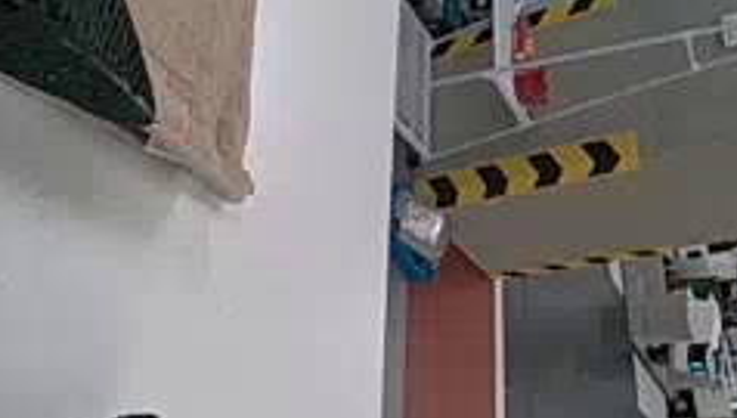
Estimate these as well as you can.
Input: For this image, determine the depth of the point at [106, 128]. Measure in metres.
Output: The point at [106, 128] is at a depth of 0.29 m.
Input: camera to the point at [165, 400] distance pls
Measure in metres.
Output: The distance between the lens and the point at [165, 400] is 0.28 m.
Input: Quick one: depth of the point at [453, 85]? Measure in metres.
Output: In camera coordinates, the point at [453, 85] has a depth of 2.58 m.
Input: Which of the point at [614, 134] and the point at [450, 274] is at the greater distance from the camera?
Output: Between the point at [614, 134] and the point at [450, 274], the greater distance from the camera belongs to the point at [450, 274].
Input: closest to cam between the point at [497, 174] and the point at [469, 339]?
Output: Of the two, the point at [497, 174] and the point at [469, 339], the one nearest the camera is the point at [497, 174].
